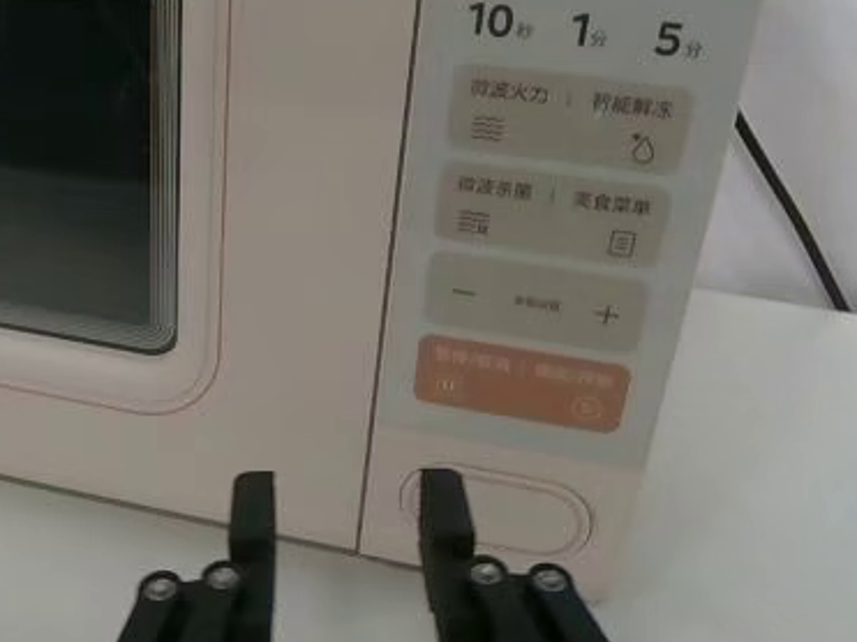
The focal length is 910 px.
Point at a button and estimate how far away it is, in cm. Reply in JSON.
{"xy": [606, 123], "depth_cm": 22.8}
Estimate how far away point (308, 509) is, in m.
0.29
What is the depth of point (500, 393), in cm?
26.2
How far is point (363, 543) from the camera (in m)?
0.29
